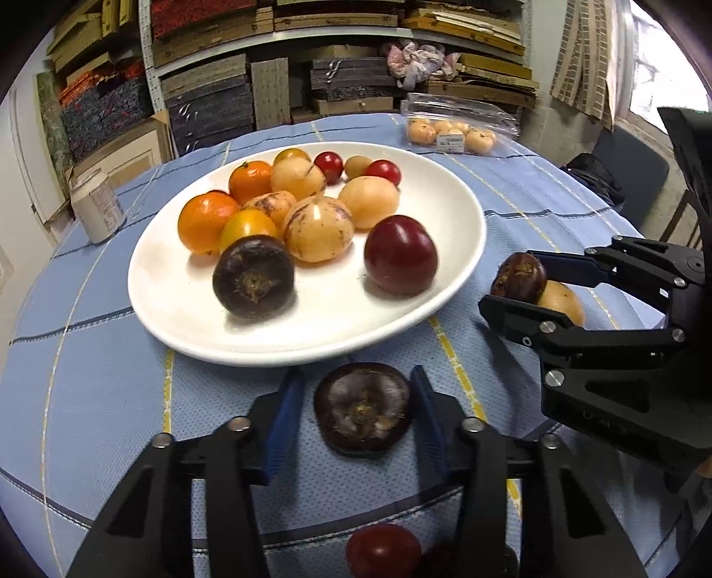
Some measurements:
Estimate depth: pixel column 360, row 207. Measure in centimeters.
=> 17.8cm
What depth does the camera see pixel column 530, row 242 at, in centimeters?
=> 20.0cm
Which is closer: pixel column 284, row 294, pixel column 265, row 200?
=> pixel column 284, row 294
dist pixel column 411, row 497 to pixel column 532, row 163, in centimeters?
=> 46.9cm
